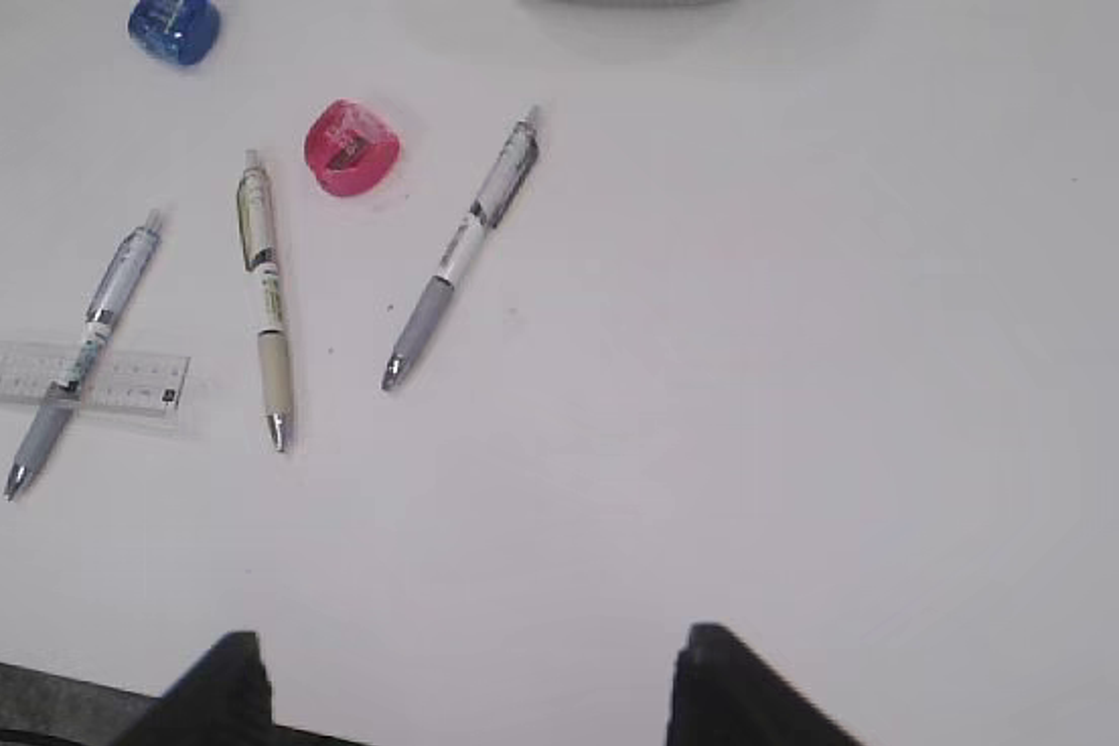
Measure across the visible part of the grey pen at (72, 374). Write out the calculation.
Actual size ≈ 15.1 cm
Opposite edges: (10, 500), (154, 212)
Size in pixels = √((154 - 10)² + (500 - 212)²) = 322 px
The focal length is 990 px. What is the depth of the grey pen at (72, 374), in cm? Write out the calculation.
Depth = focal length × actual size / size in pixels = 990 × 15.1 / 322 = 46.4 cm
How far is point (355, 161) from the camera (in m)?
0.452
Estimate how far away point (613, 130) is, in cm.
45.4
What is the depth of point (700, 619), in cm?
39.5
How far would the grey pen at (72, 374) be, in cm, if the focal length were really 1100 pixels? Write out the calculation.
Depth = focal length × actual size / size in pixels = 1100 × 15.1 / 322 = 51.6 cm
